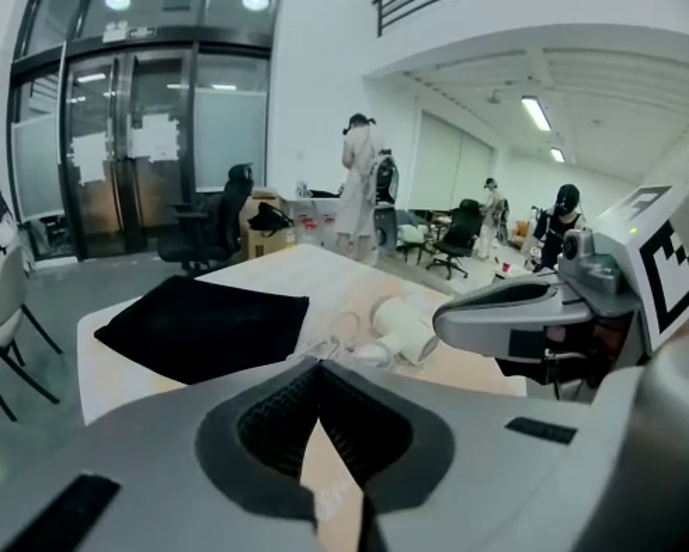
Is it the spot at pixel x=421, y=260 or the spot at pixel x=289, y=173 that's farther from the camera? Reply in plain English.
The spot at pixel x=421, y=260, by depth.
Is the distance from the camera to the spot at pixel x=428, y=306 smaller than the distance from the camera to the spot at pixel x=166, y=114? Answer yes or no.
yes
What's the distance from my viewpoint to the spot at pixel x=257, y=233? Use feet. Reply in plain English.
5.7 ft or so.
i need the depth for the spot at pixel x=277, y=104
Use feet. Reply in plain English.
That's 6.1 ft.
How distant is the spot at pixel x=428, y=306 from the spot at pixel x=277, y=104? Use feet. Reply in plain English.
~8.5 ft
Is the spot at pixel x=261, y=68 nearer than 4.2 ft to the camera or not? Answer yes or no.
no
